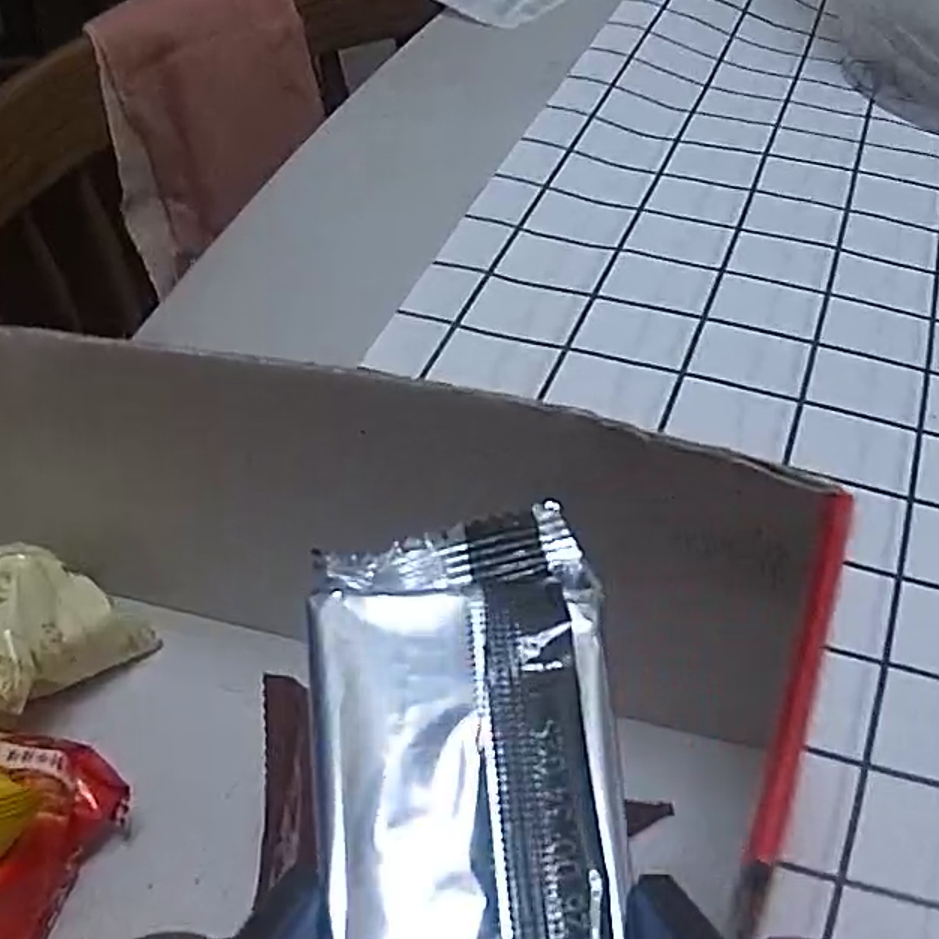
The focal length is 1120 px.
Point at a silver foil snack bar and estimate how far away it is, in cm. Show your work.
Pixel: (470, 795)
Edges: (325, 884), (623, 846)
Apparent size = sqrt((623 - 325)**2 + (884 - 846)**2) = 300 px
Real size ~ 3.7 cm
Depth = focal length * real size / apparent size = 1120 * 3.7 / 300 = 13.8 cm
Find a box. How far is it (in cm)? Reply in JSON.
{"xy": [186, 477], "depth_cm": 30.7}
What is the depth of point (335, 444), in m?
0.280
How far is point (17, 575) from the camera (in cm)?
30.6
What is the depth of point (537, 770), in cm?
14.1
